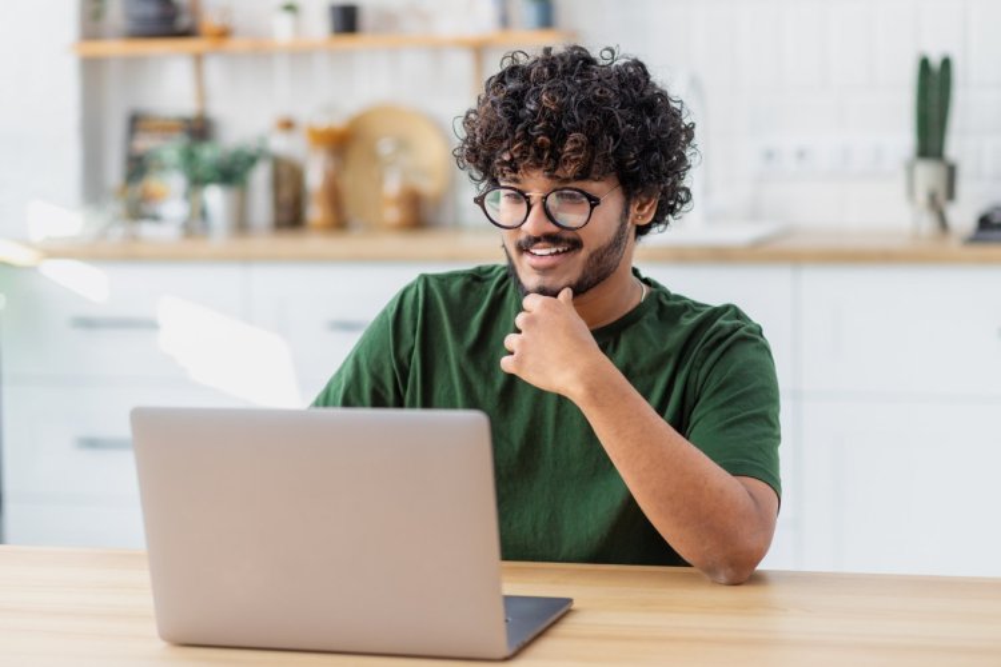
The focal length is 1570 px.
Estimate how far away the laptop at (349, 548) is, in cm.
130.1
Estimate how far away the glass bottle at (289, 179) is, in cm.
413.7
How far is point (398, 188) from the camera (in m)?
4.02
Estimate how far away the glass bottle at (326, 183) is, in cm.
404.7
